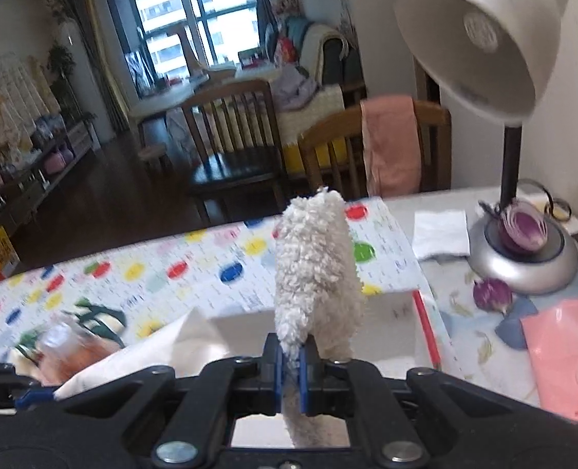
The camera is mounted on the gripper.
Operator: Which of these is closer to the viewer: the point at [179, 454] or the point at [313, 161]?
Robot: The point at [179, 454]
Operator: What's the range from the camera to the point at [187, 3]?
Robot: 4043 millimeters
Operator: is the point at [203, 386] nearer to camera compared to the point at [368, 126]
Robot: Yes
